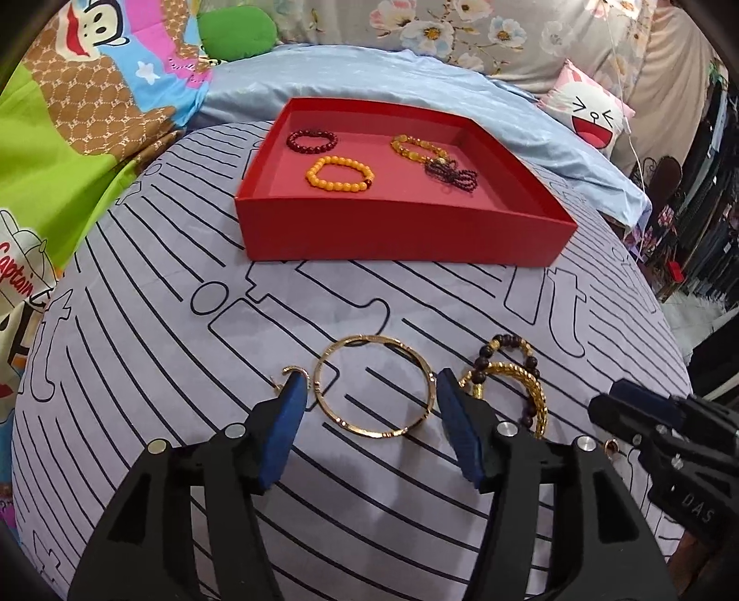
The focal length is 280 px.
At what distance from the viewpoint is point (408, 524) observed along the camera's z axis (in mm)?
100

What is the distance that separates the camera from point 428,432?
0.420ft

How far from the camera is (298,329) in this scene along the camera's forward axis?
152mm

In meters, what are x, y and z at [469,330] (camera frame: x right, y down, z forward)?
(0.060, 0.018, 0.166)

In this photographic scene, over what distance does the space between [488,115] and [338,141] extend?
0.34 metres

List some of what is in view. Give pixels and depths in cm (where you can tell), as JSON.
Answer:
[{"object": "lilac bed sheet", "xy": [185, 352], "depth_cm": 13.2}, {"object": "red tray", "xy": [402, 241], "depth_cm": 17.3}, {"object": "dark red bead bracelet", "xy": [312, 141]}, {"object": "gold bangle", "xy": [374, 386]}, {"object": "orange bead bracelet", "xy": [340, 174]}]

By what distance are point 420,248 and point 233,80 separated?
52.7 cm

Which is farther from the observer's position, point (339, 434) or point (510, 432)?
point (339, 434)

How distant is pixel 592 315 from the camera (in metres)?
0.19

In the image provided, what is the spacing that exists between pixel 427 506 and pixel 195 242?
0.22 meters

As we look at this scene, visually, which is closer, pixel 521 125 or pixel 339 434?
pixel 339 434

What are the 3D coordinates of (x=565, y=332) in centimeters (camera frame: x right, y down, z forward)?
(14.7, 2.4, 17.6)

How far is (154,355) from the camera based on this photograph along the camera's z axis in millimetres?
126

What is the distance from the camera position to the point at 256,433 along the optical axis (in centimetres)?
7.4

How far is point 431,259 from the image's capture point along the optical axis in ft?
0.62

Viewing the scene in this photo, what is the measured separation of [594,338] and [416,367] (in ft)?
0.53

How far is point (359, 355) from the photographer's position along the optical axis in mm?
148

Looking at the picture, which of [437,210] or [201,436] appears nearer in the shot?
[201,436]
